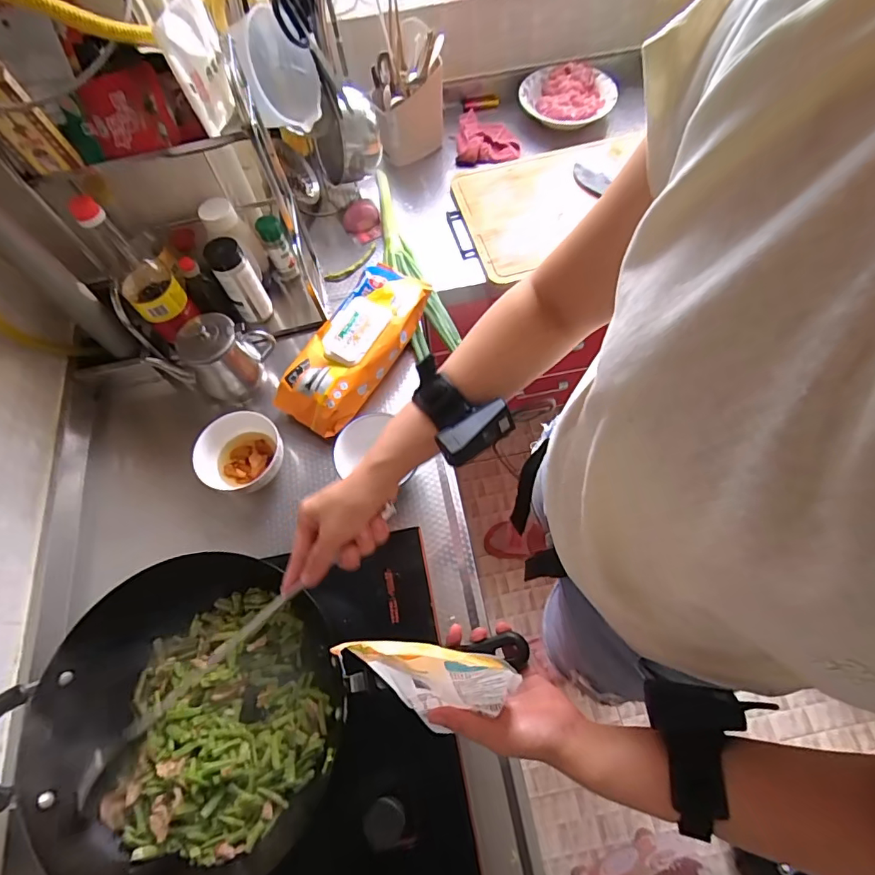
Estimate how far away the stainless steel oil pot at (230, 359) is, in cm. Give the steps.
Opposite edges: (175, 339), (266, 376)
True size: about 15.8 cm
Size in the image = sqrt((266 - 175)^2 + (376 - 339)^2) = 98 px
Focal length: about 490 px
Depth = focal length * true size / size in the image = 490 * 15.8 / 98 = 79.0 cm
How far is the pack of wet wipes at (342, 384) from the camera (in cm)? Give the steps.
Opposite edges: (408, 277), (298, 423)
True size: about 29.6 cm
Size in the image = sqrt((408 - 298)^2 + (423 - 277)^2) = 183 px
Depth = focal length * true size / size in the image = 490 * 29.6 / 183 = 79.3 cm
